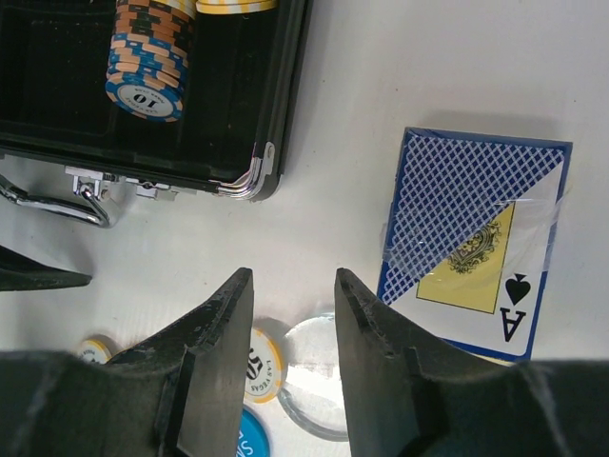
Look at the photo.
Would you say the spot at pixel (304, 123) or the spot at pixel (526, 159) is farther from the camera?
the spot at pixel (304, 123)
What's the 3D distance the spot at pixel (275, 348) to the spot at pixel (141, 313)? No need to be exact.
4 in
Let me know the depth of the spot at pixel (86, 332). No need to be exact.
10 in
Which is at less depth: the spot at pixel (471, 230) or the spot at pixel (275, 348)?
the spot at pixel (471, 230)
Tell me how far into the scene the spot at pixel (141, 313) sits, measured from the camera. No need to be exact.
10 in
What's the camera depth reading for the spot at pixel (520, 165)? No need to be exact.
6 in
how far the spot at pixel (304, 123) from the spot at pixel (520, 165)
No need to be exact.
4 in
